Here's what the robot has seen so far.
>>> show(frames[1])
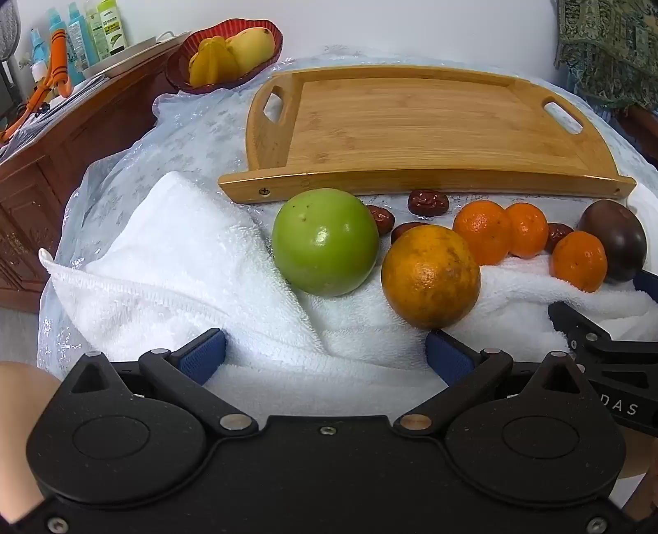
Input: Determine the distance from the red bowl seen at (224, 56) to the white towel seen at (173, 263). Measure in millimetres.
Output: 381 millimeters.
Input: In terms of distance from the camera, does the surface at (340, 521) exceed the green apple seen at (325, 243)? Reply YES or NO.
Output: NO.
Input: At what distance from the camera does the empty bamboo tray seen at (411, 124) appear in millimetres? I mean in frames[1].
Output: 268 millimeters.
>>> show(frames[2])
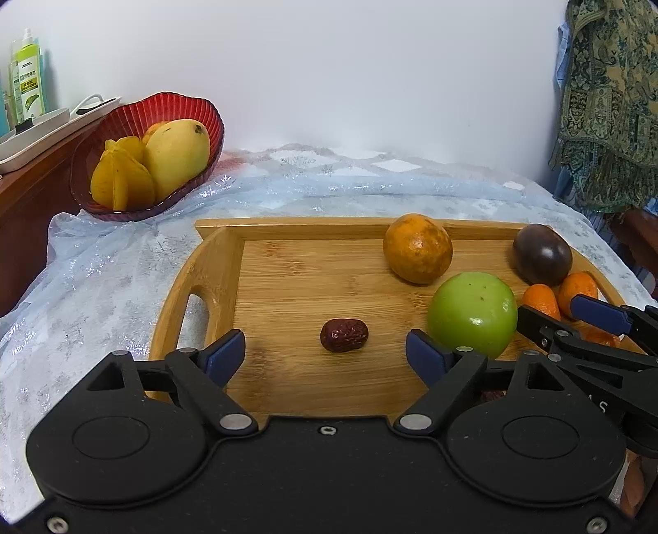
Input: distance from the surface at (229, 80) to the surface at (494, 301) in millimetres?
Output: 537 millimeters.
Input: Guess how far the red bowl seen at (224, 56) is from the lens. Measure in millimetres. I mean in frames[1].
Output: 376 millimeters.
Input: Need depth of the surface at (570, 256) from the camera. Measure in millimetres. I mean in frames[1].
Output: 144 millimeters.
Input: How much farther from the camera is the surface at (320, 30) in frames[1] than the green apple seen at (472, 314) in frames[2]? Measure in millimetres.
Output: 425 millimeters.
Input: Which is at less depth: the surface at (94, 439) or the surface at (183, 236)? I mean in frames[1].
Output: The surface at (94, 439).
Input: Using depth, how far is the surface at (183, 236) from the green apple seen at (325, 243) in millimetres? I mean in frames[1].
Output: 95 millimeters.
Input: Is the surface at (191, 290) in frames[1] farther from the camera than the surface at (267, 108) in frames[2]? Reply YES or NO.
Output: NO.
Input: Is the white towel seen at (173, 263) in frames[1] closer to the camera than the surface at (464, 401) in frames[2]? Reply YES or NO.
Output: NO.
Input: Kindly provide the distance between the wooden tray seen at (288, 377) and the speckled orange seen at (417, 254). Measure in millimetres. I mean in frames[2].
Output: 117 millimeters.
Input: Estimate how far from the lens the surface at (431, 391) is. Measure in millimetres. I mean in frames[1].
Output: 125 millimeters.
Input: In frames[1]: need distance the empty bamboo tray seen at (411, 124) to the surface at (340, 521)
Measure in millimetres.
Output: 299 millimeters.
